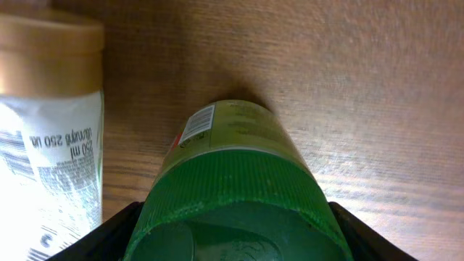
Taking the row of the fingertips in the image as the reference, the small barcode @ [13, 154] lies above it.
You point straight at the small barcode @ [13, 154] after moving 9 cm left and 2 cm up.
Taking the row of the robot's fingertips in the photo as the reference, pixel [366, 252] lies below it.
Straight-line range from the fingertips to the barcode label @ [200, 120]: 4 cm.
